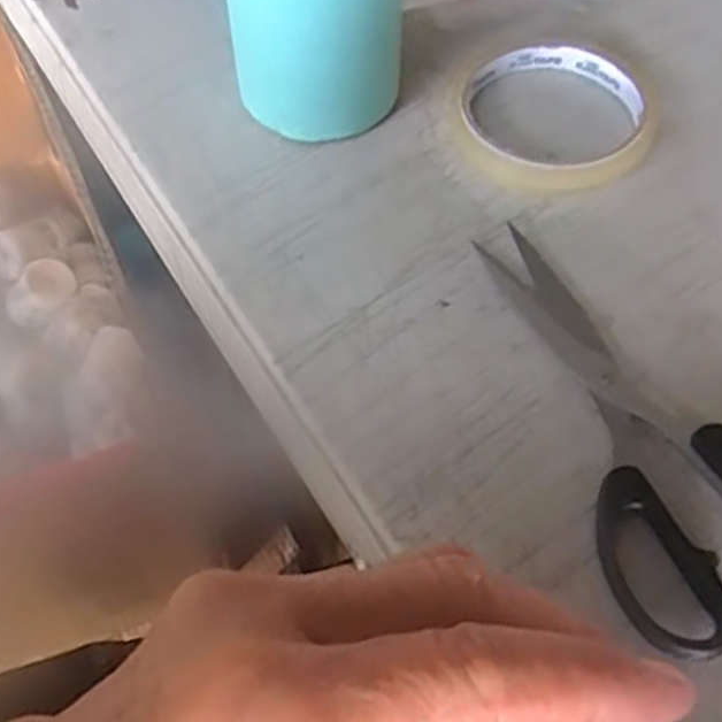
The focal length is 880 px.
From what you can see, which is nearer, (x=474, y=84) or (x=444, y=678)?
(x=444, y=678)

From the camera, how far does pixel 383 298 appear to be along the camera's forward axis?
1.105 feet

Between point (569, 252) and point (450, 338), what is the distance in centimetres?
6.4

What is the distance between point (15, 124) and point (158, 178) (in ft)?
0.888

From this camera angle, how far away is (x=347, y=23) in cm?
35.5

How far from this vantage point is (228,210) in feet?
1.191

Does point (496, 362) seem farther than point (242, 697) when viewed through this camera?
Yes

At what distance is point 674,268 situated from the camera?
1.134 ft

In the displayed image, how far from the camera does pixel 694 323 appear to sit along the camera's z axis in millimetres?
330

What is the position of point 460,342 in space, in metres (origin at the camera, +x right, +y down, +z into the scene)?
(0.037, -0.007, 0.327)

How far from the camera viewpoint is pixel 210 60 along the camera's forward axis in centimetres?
41.3

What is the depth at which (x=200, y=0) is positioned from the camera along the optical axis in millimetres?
439

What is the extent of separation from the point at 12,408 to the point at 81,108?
227mm

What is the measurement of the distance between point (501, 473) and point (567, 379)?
45 mm

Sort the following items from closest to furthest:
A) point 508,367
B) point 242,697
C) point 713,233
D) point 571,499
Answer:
point 242,697, point 571,499, point 508,367, point 713,233

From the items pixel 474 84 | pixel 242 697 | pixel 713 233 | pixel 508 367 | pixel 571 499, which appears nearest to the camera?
pixel 242 697

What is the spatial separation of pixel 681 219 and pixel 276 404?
0.598 feet

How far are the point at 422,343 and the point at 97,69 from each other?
0.218 m

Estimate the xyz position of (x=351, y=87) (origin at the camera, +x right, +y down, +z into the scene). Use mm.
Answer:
(-4, -116, 372)

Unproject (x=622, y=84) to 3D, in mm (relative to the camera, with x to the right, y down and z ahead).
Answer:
(119, -126, 401)

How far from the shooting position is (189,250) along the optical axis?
1.187 feet

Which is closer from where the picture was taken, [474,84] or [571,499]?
[571,499]

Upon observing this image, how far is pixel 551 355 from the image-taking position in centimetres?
32.3
